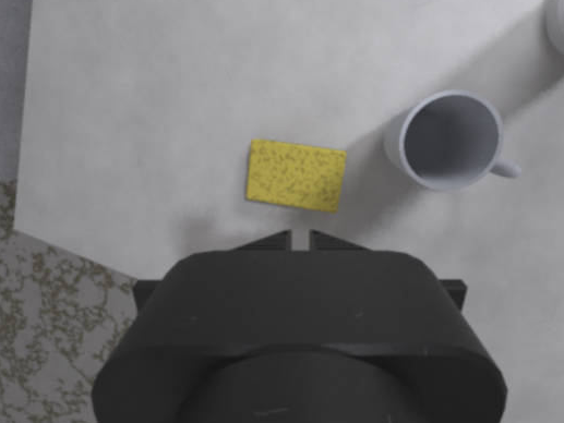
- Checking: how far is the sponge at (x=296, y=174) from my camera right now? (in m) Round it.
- 0.32 m.
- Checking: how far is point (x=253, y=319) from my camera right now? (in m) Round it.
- 0.07 m.
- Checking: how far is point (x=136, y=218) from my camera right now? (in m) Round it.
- 0.40 m.
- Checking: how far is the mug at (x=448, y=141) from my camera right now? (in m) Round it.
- 0.30 m.
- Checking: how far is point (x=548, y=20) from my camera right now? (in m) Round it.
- 0.26 m.
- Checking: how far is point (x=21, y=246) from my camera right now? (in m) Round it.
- 1.37 m.
